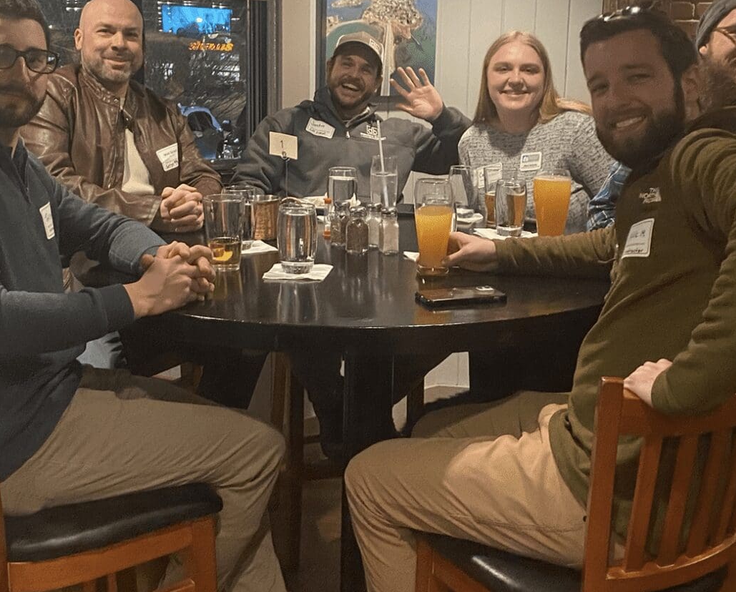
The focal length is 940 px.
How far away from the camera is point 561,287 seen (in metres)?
1.94

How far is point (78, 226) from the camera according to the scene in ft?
6.89

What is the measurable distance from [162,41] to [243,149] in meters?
0.53

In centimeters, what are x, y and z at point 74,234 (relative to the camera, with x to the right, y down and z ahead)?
(-66, -14, 211)

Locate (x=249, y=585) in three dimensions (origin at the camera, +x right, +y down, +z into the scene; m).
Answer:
(-0.24, 0.59, 1.93)

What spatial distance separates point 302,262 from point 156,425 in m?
0.48

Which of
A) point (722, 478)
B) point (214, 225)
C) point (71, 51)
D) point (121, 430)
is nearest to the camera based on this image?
point (722, 478)

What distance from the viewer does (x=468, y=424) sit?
1864mm

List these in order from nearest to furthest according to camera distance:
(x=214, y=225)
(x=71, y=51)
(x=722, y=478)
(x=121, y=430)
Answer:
1. (x=722, y=478)
2. (x=121, y=430)
3. (x=214, y=225)
4. (x=71, y=51)

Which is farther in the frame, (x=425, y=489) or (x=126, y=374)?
(x=126, y=374)

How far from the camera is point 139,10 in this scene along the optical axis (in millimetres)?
3233

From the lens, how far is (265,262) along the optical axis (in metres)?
2.14

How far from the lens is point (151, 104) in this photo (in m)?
3.21

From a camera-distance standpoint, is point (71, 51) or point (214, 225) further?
point (71, 51)

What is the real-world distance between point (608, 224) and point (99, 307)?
4.39 ft

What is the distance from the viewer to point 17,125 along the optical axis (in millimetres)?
1755

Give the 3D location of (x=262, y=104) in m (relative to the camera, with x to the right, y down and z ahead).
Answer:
(-0.41, -0.75, 3.69)

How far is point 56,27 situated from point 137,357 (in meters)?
1.30

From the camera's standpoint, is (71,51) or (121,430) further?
(71,51)

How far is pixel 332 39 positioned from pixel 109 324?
228cm

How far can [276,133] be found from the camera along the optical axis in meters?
3.32

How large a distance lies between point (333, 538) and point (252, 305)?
1.38 m

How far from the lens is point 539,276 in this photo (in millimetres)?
2032
